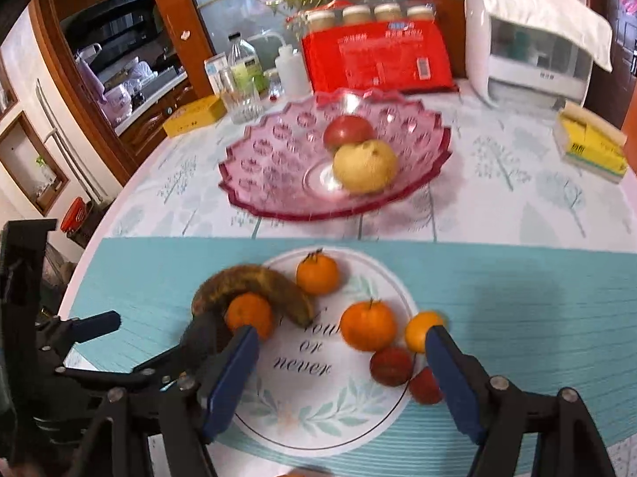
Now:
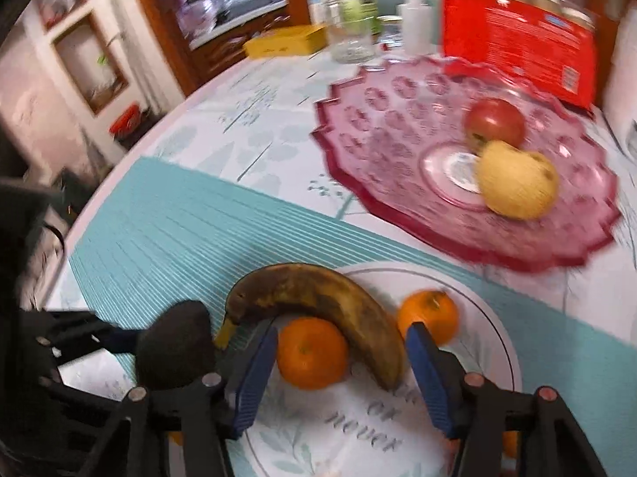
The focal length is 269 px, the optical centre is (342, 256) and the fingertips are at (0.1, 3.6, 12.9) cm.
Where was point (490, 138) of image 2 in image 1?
[340, 145]
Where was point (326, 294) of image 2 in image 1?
[249, 278]
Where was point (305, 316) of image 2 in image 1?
[241, 296]
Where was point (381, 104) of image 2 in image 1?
[267, 150]
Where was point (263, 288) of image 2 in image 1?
[211, 288]
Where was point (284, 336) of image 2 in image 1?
[228, 311]
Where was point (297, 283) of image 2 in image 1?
[230, 278]
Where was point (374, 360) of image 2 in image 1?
[290, 310]
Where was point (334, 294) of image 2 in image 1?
[254, 276]
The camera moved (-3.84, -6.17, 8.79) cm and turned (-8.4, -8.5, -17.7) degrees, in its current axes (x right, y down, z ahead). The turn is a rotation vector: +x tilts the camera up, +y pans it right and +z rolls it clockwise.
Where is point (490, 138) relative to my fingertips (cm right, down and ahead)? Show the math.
In image 1: (340, 145)
Lens distortion: too large to triangulate
Depth ≈ 19.5 cm
Right of the camera ≈ 13.1 cm
Down from the camera ≈ -10.4 cm
From the fingertips = (right, down, depth) - fingertips = (13.1, -10.4, 19.5) - (0.1, 3.6, 12.9) = (13.0, -14.0, 6.6) cm
Between the fingers? no
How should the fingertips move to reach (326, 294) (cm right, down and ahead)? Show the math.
In image 1: (249, 278)
Lens distortion: small
Corrected for the turn = (249, 278) rotated by (8.4, 8.5, 17.7) degrees = (295, 217)
Shift in y = 217 - 294 = -77 px
Pixels from centre = 217 - 256 = -39 px
Depth = (focal length · move down - pixels from centre · move ahead) / shift = (269 · (-6.17) - (-39) · 8.79) / (-77) = (-1659.73 - (-342.81)) / (-77) = -1316.92 / (-77) = 17.1 cm
Right of the camera = (x - centre x) · depth / focal length = (326 - 342) · 17.1 / 269 = -1.0 cm
Down from the camera = (y - centre y) · depth / focal length = (294 - 256) · 17.1 / 269 = 2.4 cm
From the fingertips = (right, down, depth) - fingertips = (-1.0, 2.4, 17.1) - (0.1, 3.6, 12.9) = (-1.1, -1.2, 4.2) cm
Between the fingers? no
